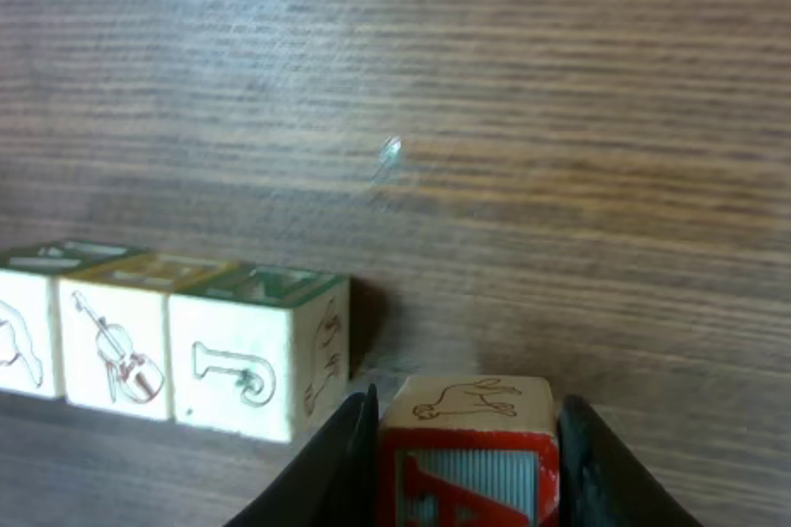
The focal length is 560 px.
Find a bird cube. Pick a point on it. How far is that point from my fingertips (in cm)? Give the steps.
Where the fingertips would meet: pixel (467, 421), depth ≈ 9.5 cm
Bird cube: pixel (467, 427), depth ≈ 8.5 cm
Forward = object depth - fingertip depth = 8.5 - 9.5 = -1.0 cm
Right of the fingertips ≈ 0.0 cm
Down from the fingertips ≈ -0.3 cm
Total distance = sqrt(forward^2 + right^2 + down^2) = sqrt((-1.0)^2 + 0.0^2 + (-0.3)^2) = 1.0 cm
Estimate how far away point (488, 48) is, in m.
0.125
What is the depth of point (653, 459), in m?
0.131
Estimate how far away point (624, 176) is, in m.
0.123
